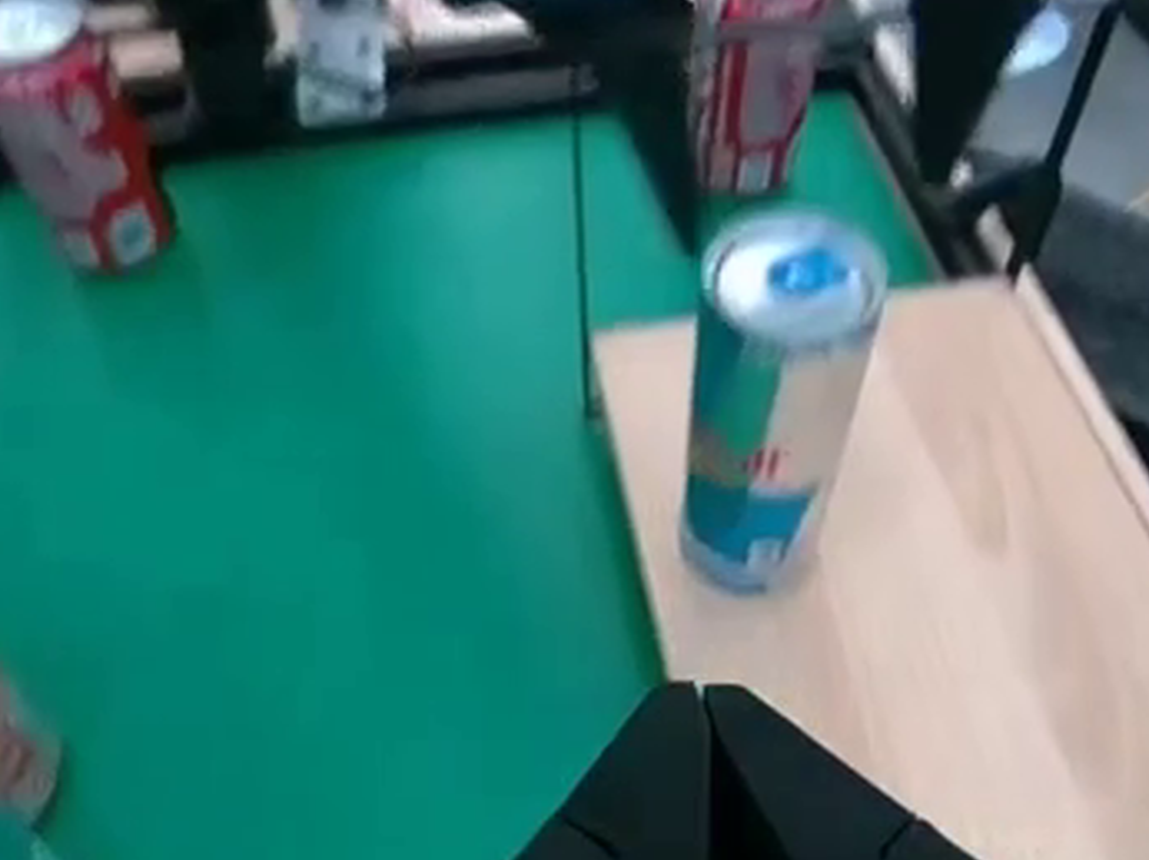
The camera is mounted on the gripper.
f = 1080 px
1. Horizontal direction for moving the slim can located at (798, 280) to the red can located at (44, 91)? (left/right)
left
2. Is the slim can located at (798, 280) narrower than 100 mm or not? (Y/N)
Y
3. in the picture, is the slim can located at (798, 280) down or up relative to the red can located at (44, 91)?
down
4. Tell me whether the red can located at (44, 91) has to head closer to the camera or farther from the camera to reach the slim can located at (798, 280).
closer
